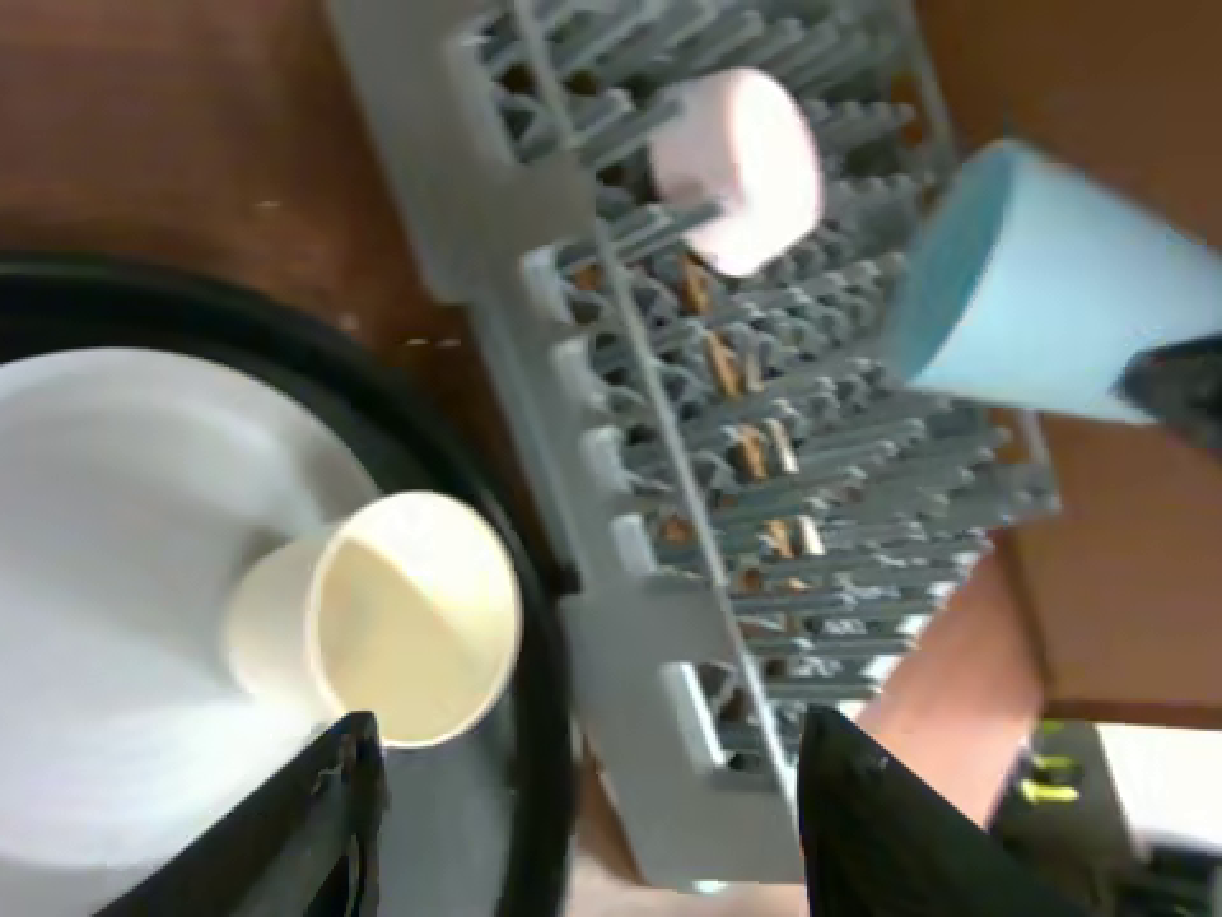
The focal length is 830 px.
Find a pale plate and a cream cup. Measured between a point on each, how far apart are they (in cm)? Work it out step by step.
Pale plate: at (8, 587), depth ~ 25.0 cm
Cream cup: at (393, 625), depth ~ 30.6 cm
Gap across the image ~ 10.6 cm
Depth gap = 30.6 - 25.0 = 5.6 cm
Total distance = sqrt(gap across the image**2 + depth gap**2) = sqrt(10.6**2 + 5.6**2) = 12.0 cm
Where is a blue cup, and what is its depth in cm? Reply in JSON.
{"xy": [1052, 281], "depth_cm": 23.5}
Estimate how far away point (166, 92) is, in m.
0.32
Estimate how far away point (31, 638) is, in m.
0.25
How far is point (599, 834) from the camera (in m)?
0.41
